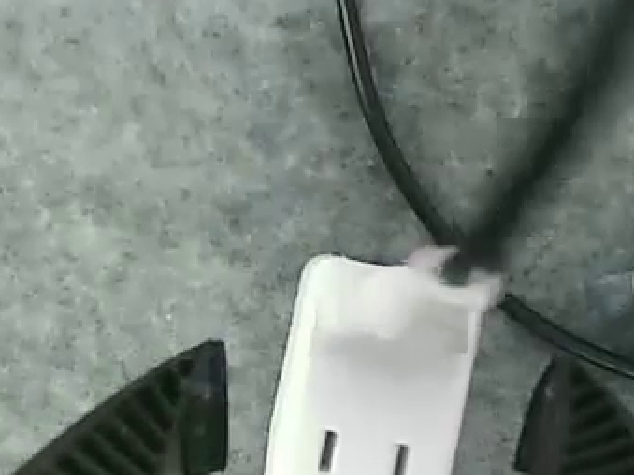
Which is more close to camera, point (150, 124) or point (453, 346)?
Point (453, 346)
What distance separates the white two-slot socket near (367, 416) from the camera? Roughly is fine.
137 millimetres
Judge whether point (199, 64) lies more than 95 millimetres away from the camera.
Yes
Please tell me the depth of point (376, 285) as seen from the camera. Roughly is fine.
134 millimetres
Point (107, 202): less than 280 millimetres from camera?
Yes
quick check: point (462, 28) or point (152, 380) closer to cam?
Point (152, 380)
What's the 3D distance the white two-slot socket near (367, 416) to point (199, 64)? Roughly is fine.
70 millimetres
